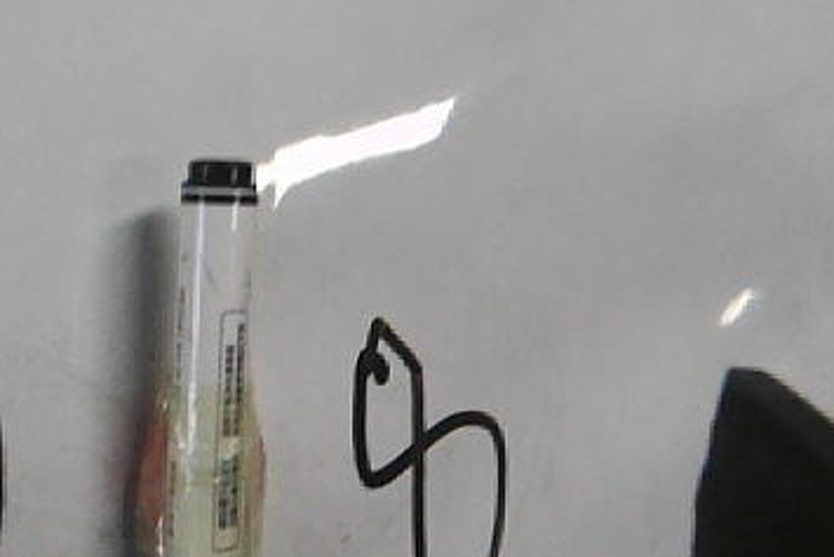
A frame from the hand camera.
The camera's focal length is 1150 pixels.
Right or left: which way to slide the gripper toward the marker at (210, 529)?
Left
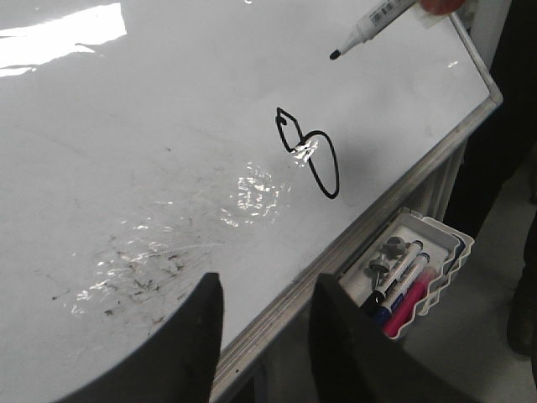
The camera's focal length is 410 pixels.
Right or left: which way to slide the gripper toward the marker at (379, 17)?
Right
